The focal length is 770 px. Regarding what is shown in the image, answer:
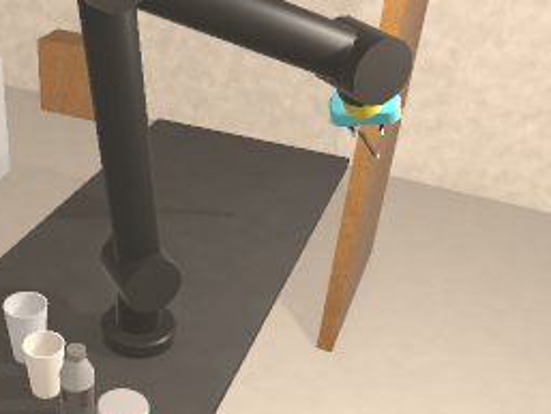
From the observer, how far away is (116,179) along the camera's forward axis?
3.857 ft

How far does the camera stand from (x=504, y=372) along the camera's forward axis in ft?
8.095

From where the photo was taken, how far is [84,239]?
165.4 centimetres

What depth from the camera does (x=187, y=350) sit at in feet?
4.515

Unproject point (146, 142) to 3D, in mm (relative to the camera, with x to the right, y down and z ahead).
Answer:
(-195, -99, 1171)

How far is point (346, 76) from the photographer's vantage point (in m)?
1.191

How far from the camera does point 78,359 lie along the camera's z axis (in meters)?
1.106

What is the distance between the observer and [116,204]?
1205mm

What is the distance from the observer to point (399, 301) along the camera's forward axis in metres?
2.725

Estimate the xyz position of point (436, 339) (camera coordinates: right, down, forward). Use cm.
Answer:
(50.3, 42.5, 256.3)

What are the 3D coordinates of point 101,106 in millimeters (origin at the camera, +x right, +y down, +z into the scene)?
(-251, -148, 1112)

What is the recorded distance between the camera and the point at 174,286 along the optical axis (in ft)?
4.285
